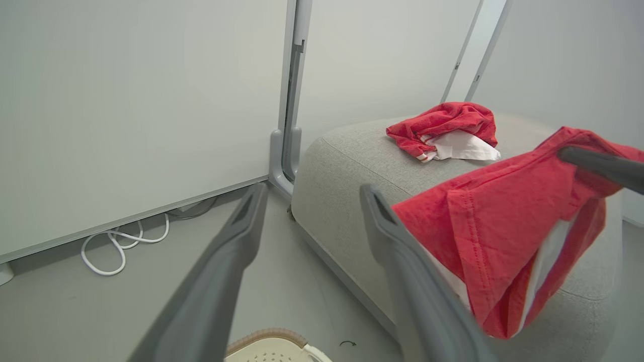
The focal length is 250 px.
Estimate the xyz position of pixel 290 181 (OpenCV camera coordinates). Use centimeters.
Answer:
(-10.9, 2.9, 87.7)

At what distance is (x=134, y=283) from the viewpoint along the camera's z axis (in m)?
0.53

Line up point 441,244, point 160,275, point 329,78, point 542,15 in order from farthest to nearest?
point 542,15, point 329,78, point 160,275, point 441,244

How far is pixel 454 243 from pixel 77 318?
2.226 ft

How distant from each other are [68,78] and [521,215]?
0.67 meters

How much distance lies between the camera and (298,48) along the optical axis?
0.68 metres

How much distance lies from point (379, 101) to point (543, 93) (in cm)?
77.6

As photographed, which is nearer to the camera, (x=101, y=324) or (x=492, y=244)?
(x=492, y=244)

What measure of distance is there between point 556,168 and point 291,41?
65.5 centimetres

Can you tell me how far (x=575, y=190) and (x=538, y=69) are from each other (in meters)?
1.32

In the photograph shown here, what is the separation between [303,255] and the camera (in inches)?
26.44

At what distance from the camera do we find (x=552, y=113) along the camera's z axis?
3.533 feet

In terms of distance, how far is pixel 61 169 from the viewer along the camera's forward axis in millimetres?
458

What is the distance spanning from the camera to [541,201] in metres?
0.17

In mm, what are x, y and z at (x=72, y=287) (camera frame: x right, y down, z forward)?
(-534, 246, 497)

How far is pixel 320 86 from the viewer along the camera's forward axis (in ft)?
2.64

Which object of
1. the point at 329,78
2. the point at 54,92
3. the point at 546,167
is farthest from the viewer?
the point at 329,78

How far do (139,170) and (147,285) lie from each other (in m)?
0.26

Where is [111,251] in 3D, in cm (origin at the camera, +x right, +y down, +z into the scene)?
(-51.6, 19.3, 58.6)

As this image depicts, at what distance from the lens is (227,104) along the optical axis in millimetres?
626

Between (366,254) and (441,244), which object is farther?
(366,254)

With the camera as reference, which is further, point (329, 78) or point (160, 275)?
point (329, 78)

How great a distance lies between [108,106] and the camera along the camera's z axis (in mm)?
465
